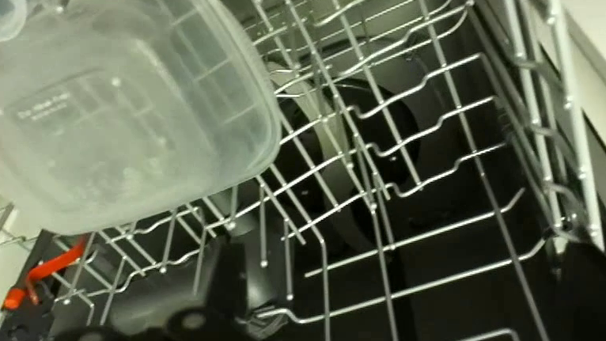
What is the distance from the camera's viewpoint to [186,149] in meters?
0.342

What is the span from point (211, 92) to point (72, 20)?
0.273 ft

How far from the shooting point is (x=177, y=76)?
1.067 ft

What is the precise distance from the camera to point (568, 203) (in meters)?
0.365

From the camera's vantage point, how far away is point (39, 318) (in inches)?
20.71

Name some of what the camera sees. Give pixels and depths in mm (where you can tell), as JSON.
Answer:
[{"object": "clear bowl", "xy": [113, 108]}, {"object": "dish washing machine rack", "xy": [446, 274], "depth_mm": 455}]

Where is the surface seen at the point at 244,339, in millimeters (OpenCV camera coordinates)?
(-11, 32, 107)

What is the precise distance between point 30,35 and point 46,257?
0.228 meters

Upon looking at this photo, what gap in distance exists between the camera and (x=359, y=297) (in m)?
0.481

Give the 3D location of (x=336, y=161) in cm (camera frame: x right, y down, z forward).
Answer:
(2.9, -0.8, 50.0)

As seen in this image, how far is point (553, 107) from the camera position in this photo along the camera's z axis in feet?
1.054

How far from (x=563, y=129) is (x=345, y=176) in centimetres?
20.2

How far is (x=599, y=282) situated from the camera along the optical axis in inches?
5.41

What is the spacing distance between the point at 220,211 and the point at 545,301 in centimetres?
26.8

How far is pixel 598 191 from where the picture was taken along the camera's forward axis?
1.479 ft

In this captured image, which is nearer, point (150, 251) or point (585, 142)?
point (585, 142)

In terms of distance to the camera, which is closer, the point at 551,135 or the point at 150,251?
the point at 551,135

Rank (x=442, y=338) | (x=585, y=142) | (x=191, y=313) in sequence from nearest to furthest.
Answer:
(x=191, y=313)
(x=585, y=142)
(x=442, y=338)
